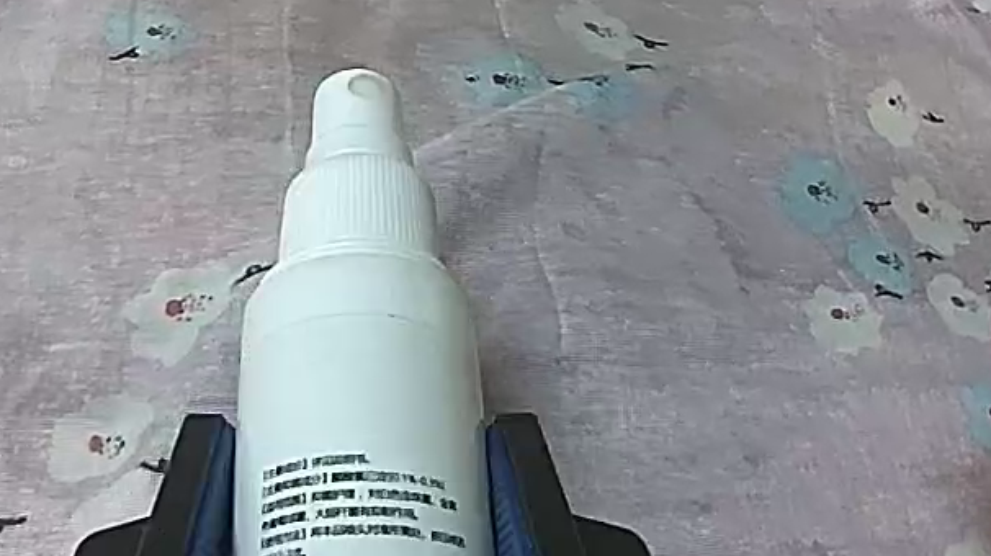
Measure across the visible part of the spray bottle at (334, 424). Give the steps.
Physical size ≈ 2.8 cm
Edges: (236, 424), (483, 424)
Apparent size = 483 - 236 = 247 px
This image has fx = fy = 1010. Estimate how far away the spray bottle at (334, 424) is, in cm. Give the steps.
Distance from the camera = focal length * physical size / apparent size = 1010 * 2.8 / 247 = 11.4 cm
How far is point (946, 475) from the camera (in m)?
0.17
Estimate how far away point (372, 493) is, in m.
0.10
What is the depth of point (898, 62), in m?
0.27
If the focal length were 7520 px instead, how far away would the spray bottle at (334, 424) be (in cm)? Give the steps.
Distance from the camera = focal length * physical size / apparent size = 7520 * 2.8 / 247 = 85.2 cm
